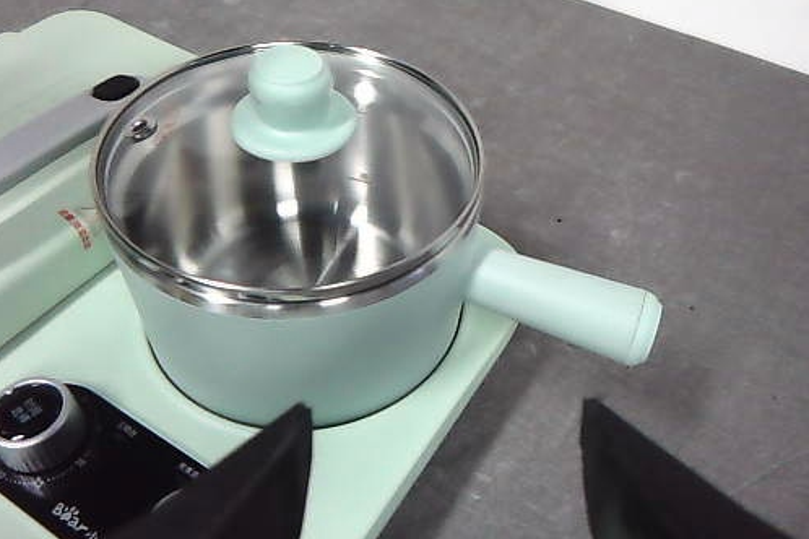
1. Sideways adjustment for the steamer at x=304, y=320? [cm] Answer in JSON. Use signs: + is right.
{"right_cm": -5.1}
2. Project the fingertip-to-steamer at x=304, y=320 vector onto the approach axis: how long is it? [cm] Answer in JSON.
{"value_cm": 13.0}
